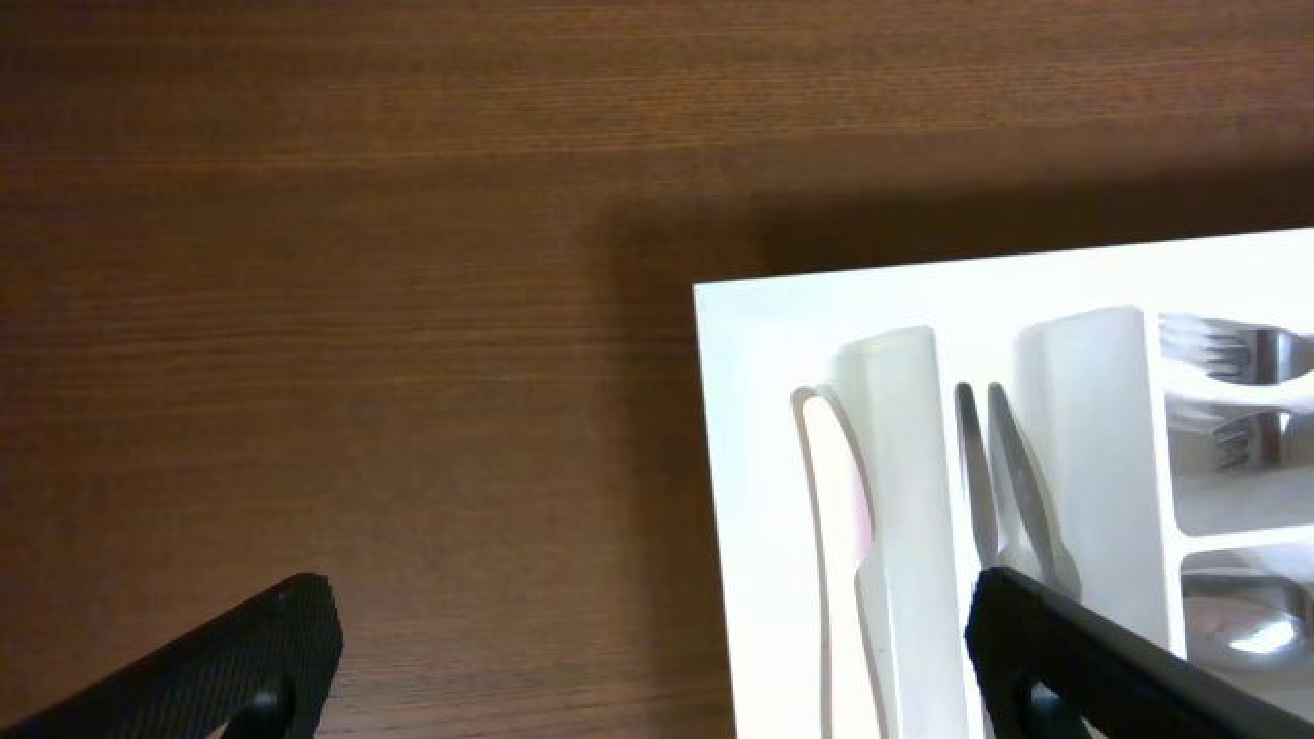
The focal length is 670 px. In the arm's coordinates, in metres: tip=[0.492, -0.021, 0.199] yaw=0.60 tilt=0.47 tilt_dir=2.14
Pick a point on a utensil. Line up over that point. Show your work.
Utensil: pixel (1247, 606)
Going straight down, the gripper lands at: (651, 454)
Offset right in the image ≈ 0.265 m
Offset up in the image ≈ -0.065 m
Image right, in the arm's axes = (cos(yaw), sin(yaw)) = (cos(0.60), sin(0.60)) = (0.825, 0.565)
Image up, in the arm's axes = (-sin(yaw), cos(yaw)) = (-0.565, 0.825)
Move = offset right · image right + offset up · image up = 0.265 · (0.825, 0.565) + (-0.065) · (-0.565, 0.825) = (0.255, 0.096) m
Target = tip + move = (0.492, -0.021) + (0.255, 0.096) = (0.747, 0.075) m
Length of the move = √(0.255² + 0.096²) = 0.272 m
Lined up before the move (within 0.02 m)? 0.272 ≥ 0.02, so no
